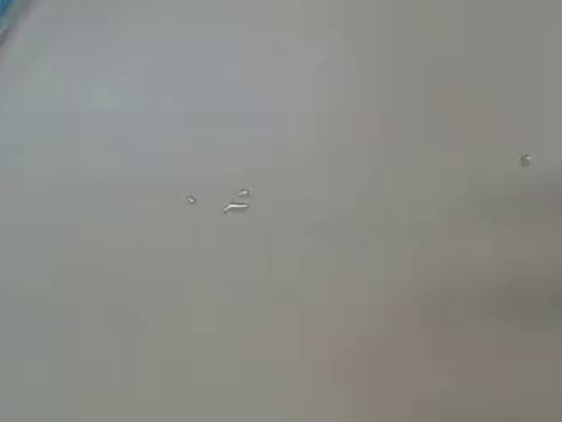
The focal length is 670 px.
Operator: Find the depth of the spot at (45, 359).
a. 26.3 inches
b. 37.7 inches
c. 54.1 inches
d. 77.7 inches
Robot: a
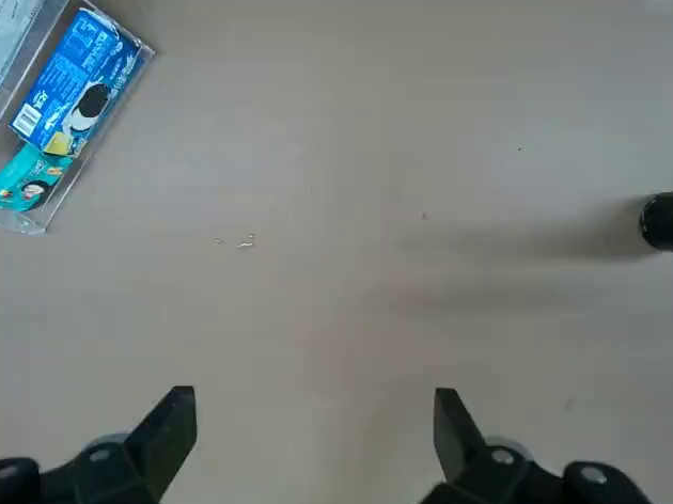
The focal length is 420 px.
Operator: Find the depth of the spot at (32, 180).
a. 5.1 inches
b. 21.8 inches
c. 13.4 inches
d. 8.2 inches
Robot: b
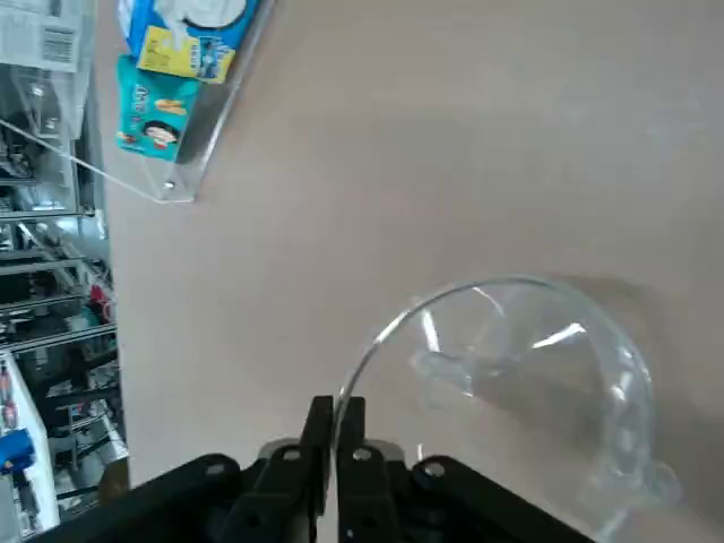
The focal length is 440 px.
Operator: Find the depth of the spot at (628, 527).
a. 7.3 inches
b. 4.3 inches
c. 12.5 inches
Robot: a
